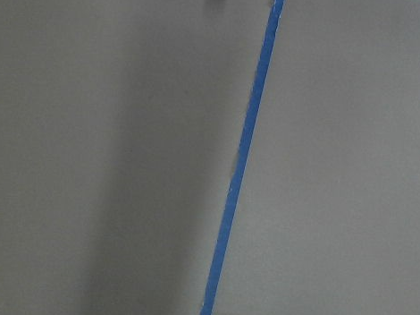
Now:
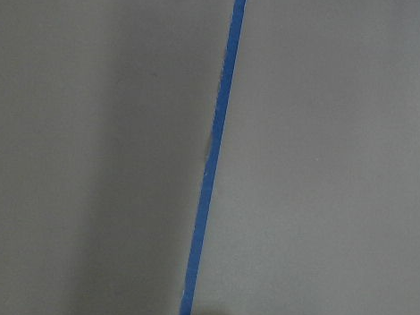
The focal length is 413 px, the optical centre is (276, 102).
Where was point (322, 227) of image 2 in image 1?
[340, 247]
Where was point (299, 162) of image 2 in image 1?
[321, 183]
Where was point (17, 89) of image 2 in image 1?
[53, 100]
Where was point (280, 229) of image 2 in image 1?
[299, 247]
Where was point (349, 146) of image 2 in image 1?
[370, 170]
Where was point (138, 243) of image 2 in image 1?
[162, 254]
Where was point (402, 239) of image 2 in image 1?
[417, 262]
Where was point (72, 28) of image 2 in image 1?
[110, 43]
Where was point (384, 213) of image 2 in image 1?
[401, 236]
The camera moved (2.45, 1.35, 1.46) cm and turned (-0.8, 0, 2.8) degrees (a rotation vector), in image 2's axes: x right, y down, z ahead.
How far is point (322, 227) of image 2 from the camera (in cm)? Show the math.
Same point in image 1: (340, 247)
Lens distortion: small
With the camera's turn undone = (340, 247) rotated by (0.8, 0, -2.8) degrees = (347, 237)
Disparity in x = 347 - 322 = 25 px
Pixels from centre = 347 - 276 = 71 px
Depth = (focal length × move right - pixels from centre × move ahead) / disparity = (413 × 2.45 - 71 × 1.46) / 25 = (1011.85 - 103.66) / 25 = 908.19 / 25 = 36.3 cm
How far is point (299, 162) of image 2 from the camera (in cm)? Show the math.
Same point in image 1: (321, 183)
Lens distortion: small
With the camera's turn undone = (321, 183) rotated by (0.8, 0, -2.8) degrees = (325, 175)
Disparity in x = 325 - 299 = 26 px
Pixels from centre = 325 - 276 = 49 px
Depth = (focal length × move right - pixels from centre × move ahead) / disparity = (413 × 2.45 - 49 × 1.46) / 26 = (1011.85 - 71.54) / 26 = 940.31 / 26 = 36.2 cm
